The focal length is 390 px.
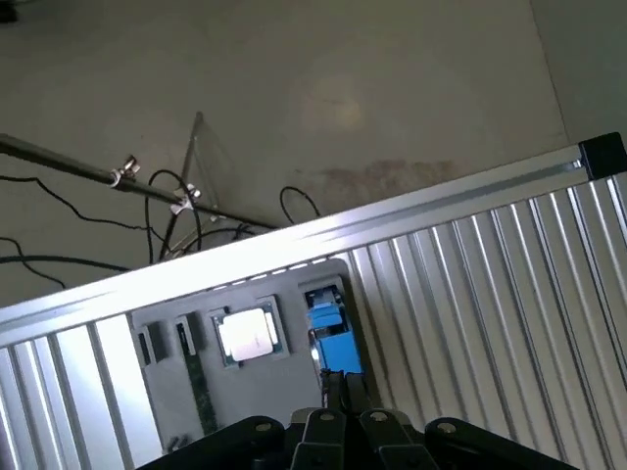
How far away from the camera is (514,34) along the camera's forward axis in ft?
3.95

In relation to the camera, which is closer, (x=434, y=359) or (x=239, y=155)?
(x=434, y=359)

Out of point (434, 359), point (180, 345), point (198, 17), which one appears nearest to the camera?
point (180, 345)

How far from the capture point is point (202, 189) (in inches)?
46.81

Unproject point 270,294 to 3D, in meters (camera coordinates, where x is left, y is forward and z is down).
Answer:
(0.039, 0.360, 0.051)

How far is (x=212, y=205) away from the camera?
1.19 m

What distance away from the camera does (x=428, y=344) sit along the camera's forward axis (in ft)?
1.20

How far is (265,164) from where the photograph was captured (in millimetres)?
1193

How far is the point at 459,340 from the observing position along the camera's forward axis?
1.203 ft

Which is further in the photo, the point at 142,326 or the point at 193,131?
the point at 193,131

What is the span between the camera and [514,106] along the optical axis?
1194 mm

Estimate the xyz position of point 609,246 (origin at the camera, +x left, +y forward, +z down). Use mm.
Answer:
(-286, 367, 6)

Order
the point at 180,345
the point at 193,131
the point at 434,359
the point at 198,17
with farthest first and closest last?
1. the point at 198,17
2. the point at 193,131
3. the point at 434,359
4. the point at 180,345

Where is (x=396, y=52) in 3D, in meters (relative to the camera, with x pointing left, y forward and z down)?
(-0.264, 1.212, -0.593)

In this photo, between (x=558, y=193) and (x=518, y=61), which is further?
(x=518, y=61)

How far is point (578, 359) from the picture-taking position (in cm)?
36.5

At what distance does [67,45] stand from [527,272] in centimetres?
146.9

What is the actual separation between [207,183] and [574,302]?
103.2 cm

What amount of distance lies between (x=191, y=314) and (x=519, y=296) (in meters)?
0.31

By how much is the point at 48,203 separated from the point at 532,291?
135.0 centimetres

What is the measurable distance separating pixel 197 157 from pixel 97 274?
48.3 cm

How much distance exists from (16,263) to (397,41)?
139.6 cm

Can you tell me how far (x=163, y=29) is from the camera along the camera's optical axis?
1.22 metres
